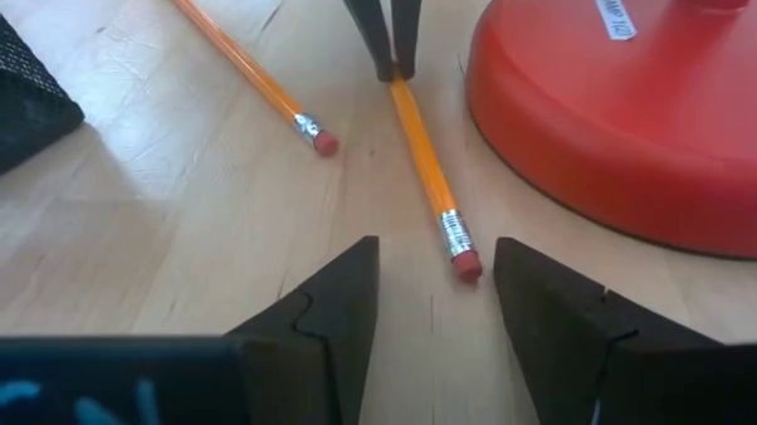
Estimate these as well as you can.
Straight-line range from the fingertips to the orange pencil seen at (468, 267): 0.7 cm.
